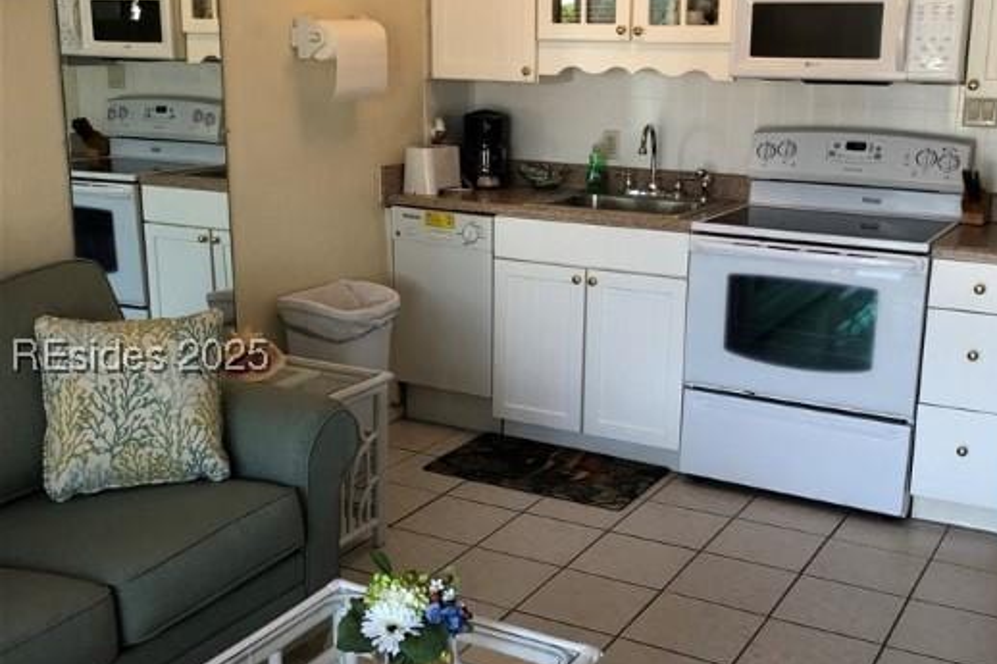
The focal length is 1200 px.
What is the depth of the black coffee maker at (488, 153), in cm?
471.1
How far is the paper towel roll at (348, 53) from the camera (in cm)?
395.1
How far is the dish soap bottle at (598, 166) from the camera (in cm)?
458.6
